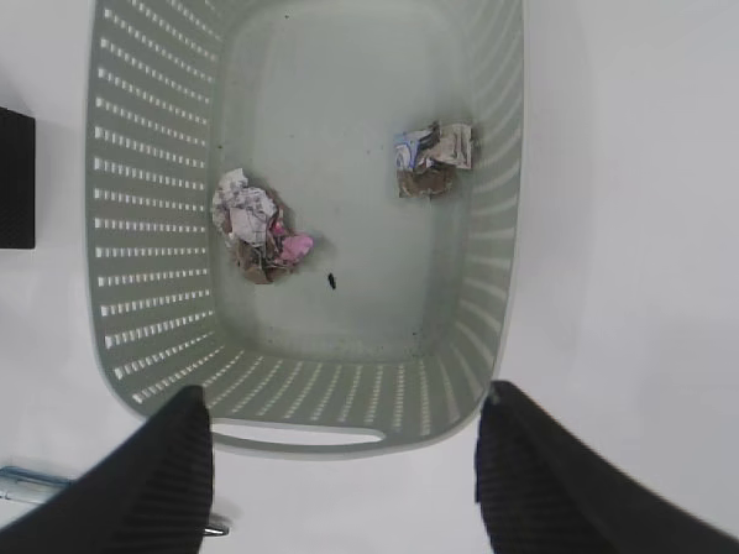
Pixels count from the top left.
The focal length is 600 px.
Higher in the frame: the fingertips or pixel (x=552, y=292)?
pixel (x=552, y=292)
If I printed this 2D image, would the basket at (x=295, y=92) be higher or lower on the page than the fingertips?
higher
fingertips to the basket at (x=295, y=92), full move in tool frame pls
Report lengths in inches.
0.7 inches to the left, then 1.2 inches up, then 8.7 inches forward
